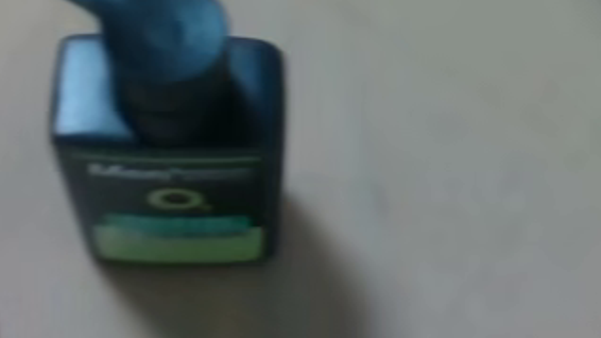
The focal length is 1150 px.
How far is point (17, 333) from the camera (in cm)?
37.7
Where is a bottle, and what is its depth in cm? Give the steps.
Position in the image: (167, 104)
Edge pixels: (51, 113), (284, 113)
Span in pixels = 284 - 51 = 233 px
Real span ≈ 6.2 cm
Distance from the camera = focal length · real span / span in pixels = 1150 · 6.2 / 233 = 30.6 cm
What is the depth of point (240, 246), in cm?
37.9
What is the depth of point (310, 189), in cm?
41.4
